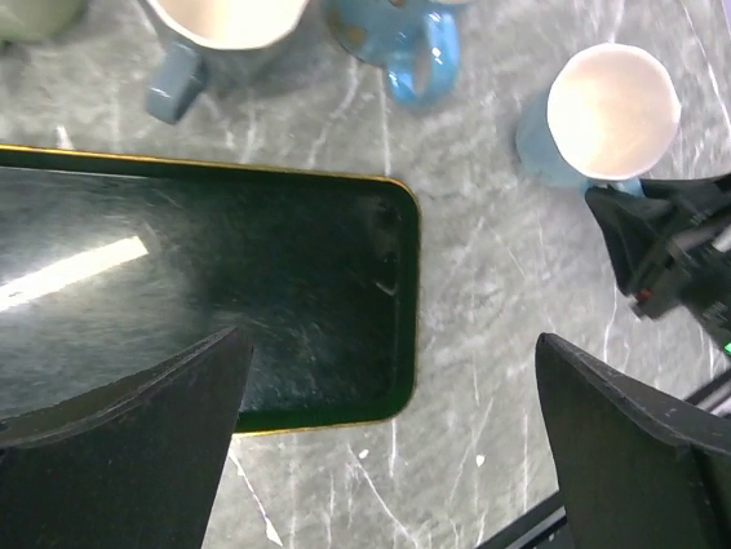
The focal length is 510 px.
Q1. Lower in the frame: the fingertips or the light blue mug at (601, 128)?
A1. the fingertips

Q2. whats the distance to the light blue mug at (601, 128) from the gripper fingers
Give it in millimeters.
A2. 268 millimetres

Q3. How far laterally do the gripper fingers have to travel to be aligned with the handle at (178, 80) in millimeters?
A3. left by 110 millimetres

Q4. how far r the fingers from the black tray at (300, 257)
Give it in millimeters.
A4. 234 millimetres

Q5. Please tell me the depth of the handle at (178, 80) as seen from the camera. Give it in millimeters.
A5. 246 millimetres

